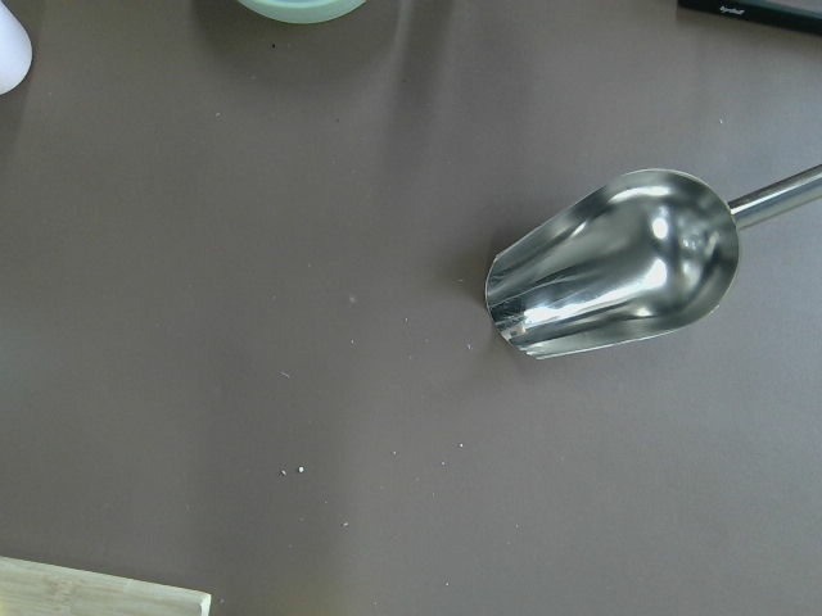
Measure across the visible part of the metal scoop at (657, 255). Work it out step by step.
True size ≈ 9.8 cm
Endpoints: (640, 171), (673, 329)
Apparent size = √((673 − 640)² + (329 − 171)²) = 161 px
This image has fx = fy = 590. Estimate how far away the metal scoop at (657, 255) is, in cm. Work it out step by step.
Distance = focal length × true size ÷ apparent size = 590 × 9.8 ÷ 161 = 35.9 cm
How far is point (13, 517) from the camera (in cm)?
36.8
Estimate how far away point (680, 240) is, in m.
0.36
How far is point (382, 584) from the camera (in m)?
0.37
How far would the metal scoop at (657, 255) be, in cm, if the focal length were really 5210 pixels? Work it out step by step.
Distance = focal length × true size ÷ apparent size = 5210 × 9.8 ÷ 161 = 317.1 cm
